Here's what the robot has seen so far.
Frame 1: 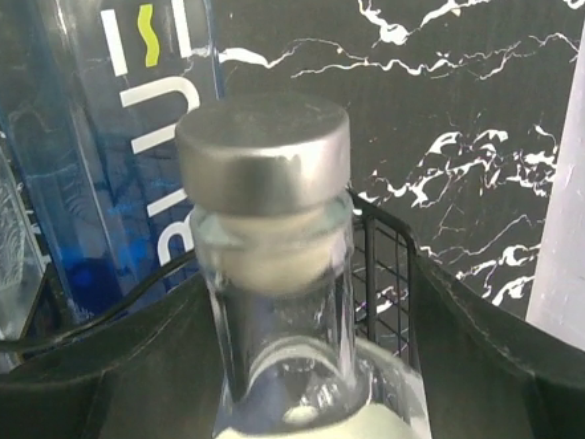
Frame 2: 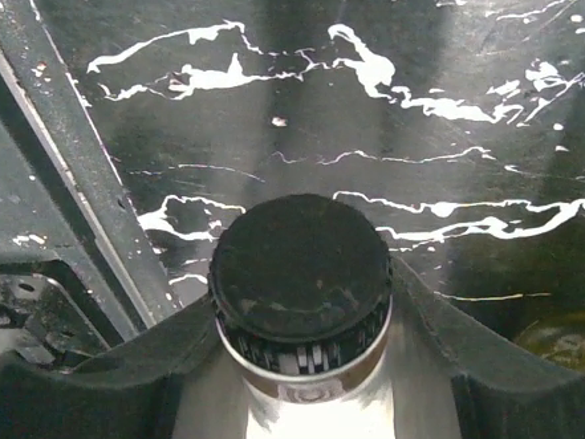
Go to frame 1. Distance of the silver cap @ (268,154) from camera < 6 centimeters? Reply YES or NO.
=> NO
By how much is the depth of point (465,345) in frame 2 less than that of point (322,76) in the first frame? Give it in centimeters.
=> 20.1 centimeters
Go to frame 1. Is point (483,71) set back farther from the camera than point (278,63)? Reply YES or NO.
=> YES
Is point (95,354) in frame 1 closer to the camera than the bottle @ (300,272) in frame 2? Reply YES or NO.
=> YES
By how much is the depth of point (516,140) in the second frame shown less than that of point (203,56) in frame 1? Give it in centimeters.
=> 3.9 centimeters
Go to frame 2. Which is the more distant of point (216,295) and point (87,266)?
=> point (87,266)
